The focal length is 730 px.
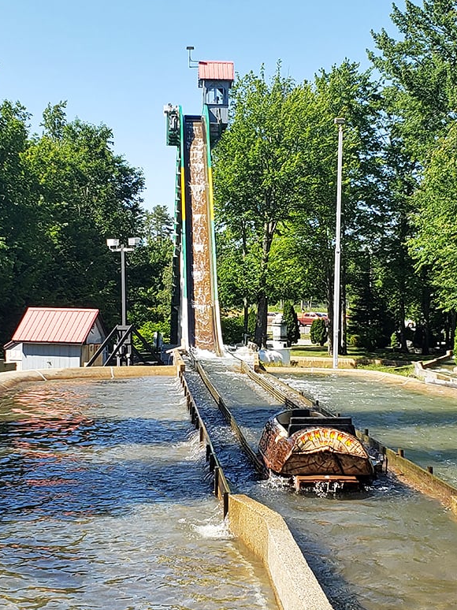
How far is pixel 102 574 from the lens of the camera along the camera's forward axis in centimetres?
805

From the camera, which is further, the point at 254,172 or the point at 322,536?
the point at 254,172

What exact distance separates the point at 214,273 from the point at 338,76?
56.1 feet

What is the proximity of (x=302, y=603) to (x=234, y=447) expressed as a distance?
8.99 metres

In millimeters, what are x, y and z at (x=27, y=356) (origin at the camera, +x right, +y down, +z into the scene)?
(-8312, 2129, 30268)

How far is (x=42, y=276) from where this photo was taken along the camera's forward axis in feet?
158

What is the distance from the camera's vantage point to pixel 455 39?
114 ft

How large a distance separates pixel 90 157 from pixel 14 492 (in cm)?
5438

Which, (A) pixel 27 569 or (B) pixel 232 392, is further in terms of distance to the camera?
(B) pixel 232 392

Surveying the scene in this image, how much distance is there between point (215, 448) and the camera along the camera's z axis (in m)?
15.1

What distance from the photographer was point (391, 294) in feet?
154

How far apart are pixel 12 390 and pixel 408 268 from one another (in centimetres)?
2789

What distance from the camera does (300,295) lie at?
140 ft

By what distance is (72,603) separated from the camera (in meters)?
7.23

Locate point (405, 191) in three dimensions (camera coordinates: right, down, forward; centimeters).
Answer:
(1084, -698, 4501)

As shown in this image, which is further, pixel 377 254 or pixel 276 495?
pixel 377 254

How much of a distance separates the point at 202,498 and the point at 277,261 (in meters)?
31.2

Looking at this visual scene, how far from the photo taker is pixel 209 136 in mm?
42604

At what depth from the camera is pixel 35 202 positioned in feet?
152

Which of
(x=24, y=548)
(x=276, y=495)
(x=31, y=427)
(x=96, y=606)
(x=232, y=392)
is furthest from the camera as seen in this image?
(x=232, y=392)

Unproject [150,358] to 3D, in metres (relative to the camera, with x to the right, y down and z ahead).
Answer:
(-4.73, 3.28, 44.73)

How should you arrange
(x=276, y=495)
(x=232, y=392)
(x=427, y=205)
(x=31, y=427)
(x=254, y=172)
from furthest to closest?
(x=254, y=172) → (x=427, y=205) → (x=232, y=392) → (x=31, y=427) → (x=276, y=495)

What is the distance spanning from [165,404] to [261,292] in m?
20.9
